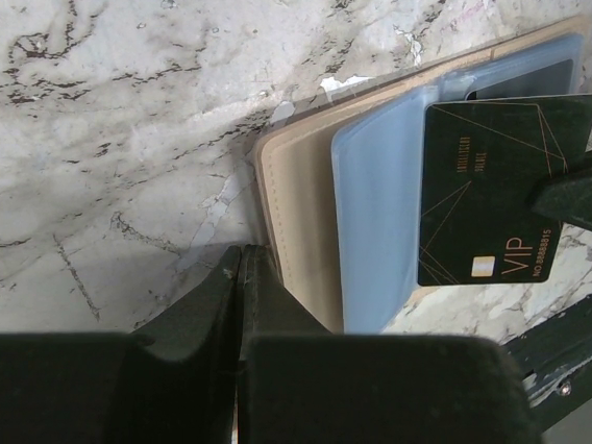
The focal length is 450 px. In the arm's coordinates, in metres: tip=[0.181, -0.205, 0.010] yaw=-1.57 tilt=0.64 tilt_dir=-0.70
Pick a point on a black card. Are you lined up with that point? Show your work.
Black card: pixel (502, 144)
Going straight down, the gripper lands at: (240, 251)
Error right in the picture ≈ 0.093 m
Error up in the picture ≈ 0.031 m
Picture right, in the arm's axes = (cos(yaw), sin(yaw)) = (cos(-1.57), sin(-1.57)) = (0.001, -1.000)
Picture up, in the arm's axes = (-sin(yaw), cos(yaw)) = (1.000, 0.001)
Move = error right * picture right + error up * picture up = 0.093 * (0.001, -1.000) + 0.031 * (1.000, 0.001) = (0.031, -0.093) m
New position = tip + move = (0.181, -0.205) + (0.031, -0.093) = (0.212, -0.298) m
Distance to move = sqrt(0.031^2 + (-0.093)^2) = 0.098 m
Lined up (within 0.02 m)? 0.098 >= 0.02, so no
